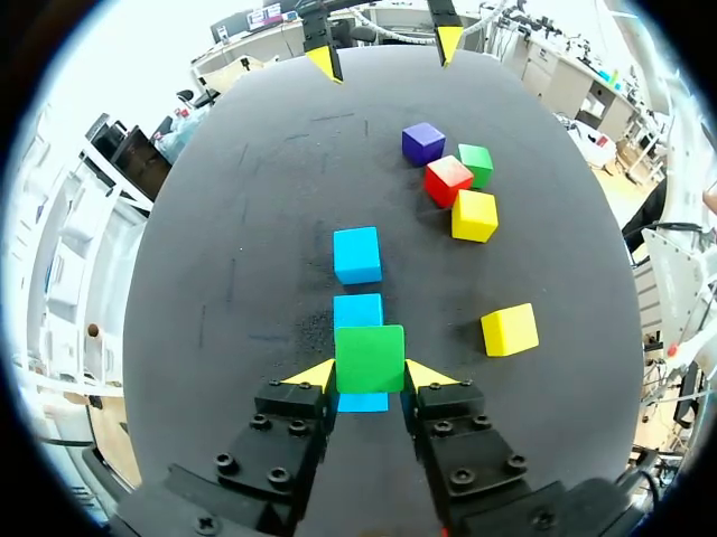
What distance separates the green cube at (x=370, y=357) from the camera (m)?
Answer: 0.100 m
Report the point-to-point distance between the surface at (x=408, y=258) and the green cube at (x=370, y=357). Answer in m.
Answer: 0.102 m
What depth would a depth sensor at the camera report for the surface at (x=408, y=258) (m)?
Answer: 0.184 m
I'd like the distance from the camera to the surface at (x=455, y=235). Answer in m.
Answer: 0.182 m
How far does the surface at (x=282, y=422) lie from the point of view of this shot (m)?
Answer: 0.063 m
How far does the camera sit from the surface at (x=555, y=151) (m)?
Answer: 0.219 m
